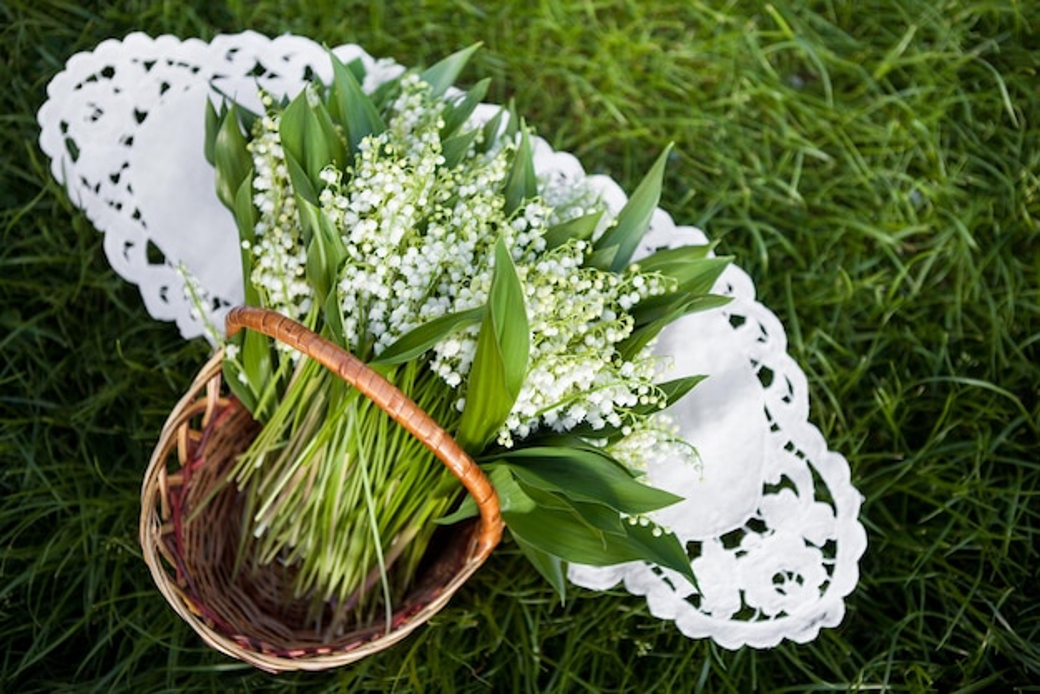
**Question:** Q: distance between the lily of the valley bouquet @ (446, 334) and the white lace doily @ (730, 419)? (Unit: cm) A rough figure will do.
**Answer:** 22 cm

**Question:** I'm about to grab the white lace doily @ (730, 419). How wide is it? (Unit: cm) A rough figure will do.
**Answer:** 25 cm

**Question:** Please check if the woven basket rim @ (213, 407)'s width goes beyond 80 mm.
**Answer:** Yep

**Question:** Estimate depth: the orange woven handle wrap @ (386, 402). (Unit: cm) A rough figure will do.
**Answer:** 71 cm

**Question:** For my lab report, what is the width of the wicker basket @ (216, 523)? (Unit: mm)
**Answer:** 197 mm

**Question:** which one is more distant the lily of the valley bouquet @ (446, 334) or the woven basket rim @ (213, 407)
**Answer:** The woven basket rim

